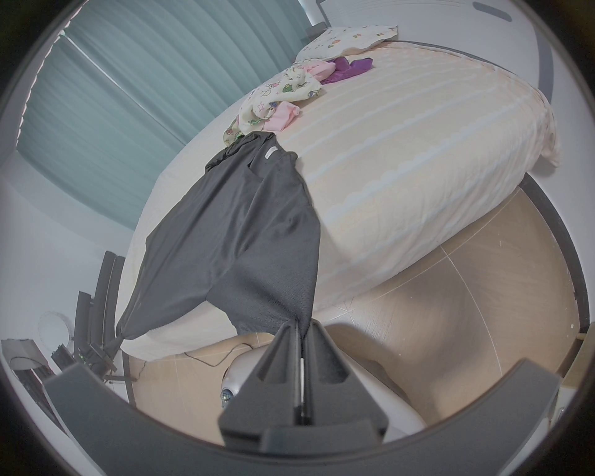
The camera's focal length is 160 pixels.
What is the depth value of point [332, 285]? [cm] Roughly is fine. 24 centimetres.
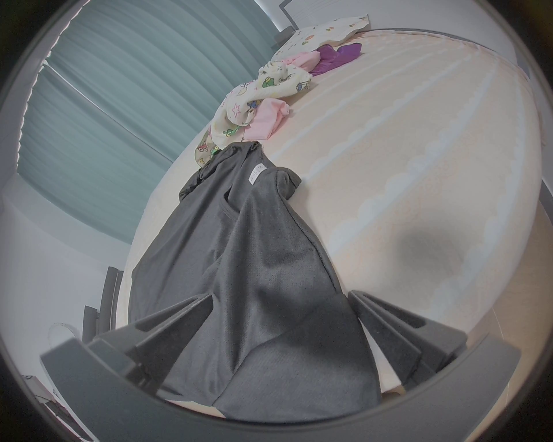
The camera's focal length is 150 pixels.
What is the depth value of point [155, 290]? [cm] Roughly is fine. 23 centimetres.
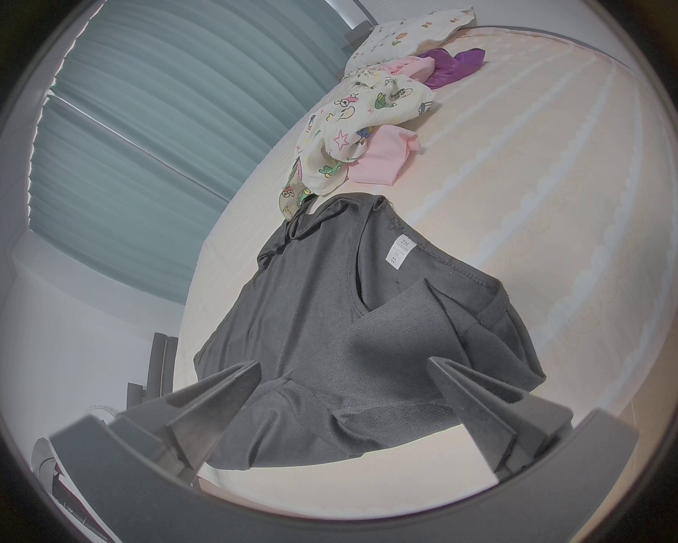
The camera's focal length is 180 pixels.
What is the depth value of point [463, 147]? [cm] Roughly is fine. 17 centimetres.
